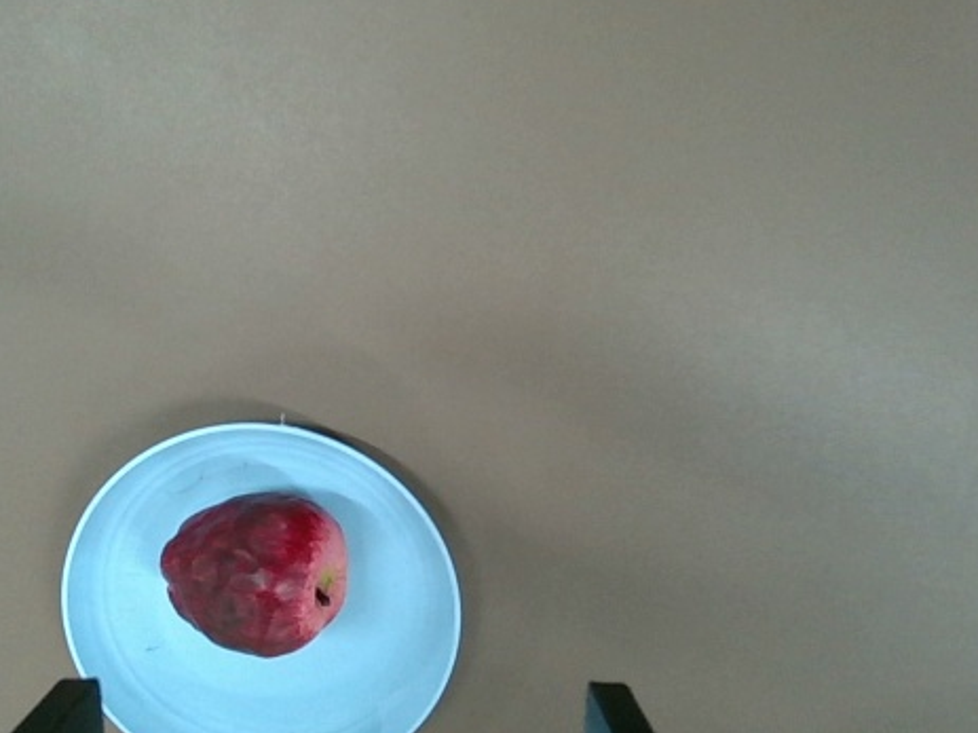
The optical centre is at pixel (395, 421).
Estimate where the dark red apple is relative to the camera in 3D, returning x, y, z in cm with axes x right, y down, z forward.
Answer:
(-6.1, 6.2, 35.4)
